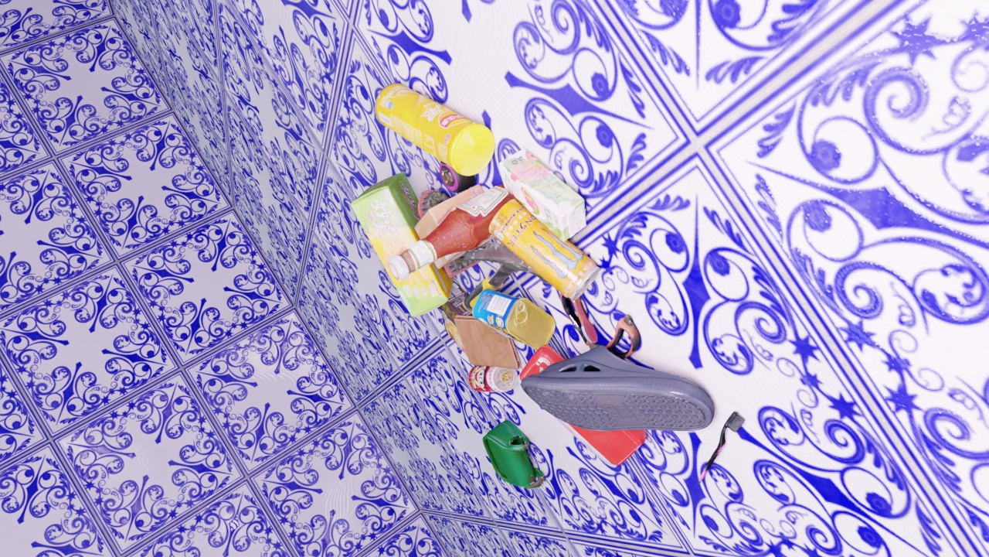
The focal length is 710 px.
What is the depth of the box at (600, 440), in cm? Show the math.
Opposite edges: (528, 360), (632, 454)
Actual span across the line of sight ≈ 21.0 cm
Span in pixels = √((632 - 528)² + (454 - 360)²) = 140 px
Depth = focal length × actual span / span in pixels = 710 × 21.0 / 140 = 106.5 cm
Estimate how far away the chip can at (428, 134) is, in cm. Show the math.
Opposite edges: (380, 91), (489, 161)
Actual span across the line of sight ≈ 18.5 cm
Span in pixels = √((489 - 380)² + (161 - 91)²) = 130 px
Depth = focal length × actual span / span in pixels = 710 × 18.5 / 130 = 101.0 cm
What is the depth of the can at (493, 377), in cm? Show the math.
Opposite edges: (467, 378), (519, 381)
Actual span across the line of sight ≈ 9.9 cm
Span in pixels = √((519 - 467)² + (381 - 378)²) = 52 px
Depth = focal length × actual span / span in pixels = 710 × 9.9 / 52 = 135.2 cm
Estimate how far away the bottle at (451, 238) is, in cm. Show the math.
Opposite edges: (391, 276), (513, 196)
Actual span across the line of sight ≈ 19.5 cm
Span in pixels = √((513 - 391)² + (276 - 196)²) = 146 px
Depth = focal length × actual span / span in pixels = 710 × 19.5 / 146 = 94.8 cm
